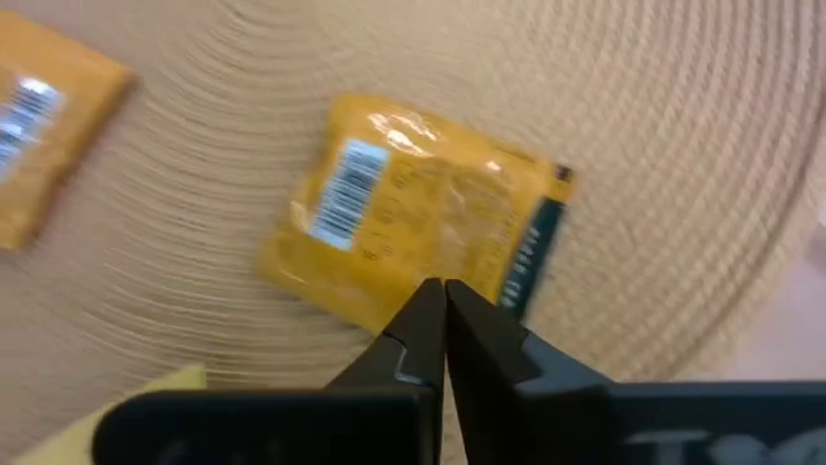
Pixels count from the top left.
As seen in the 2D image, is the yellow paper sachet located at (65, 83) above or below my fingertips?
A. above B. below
A. above
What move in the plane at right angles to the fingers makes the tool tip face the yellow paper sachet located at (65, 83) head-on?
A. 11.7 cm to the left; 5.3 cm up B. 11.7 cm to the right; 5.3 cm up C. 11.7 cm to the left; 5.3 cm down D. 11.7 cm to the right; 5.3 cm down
A. 11.7 cm to the left; 5.3 cm up
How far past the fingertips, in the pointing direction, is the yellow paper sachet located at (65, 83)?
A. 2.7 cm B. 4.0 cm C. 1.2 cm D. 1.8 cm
B. 4.0 cm
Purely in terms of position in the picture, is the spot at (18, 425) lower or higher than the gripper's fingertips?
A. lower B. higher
A. lower
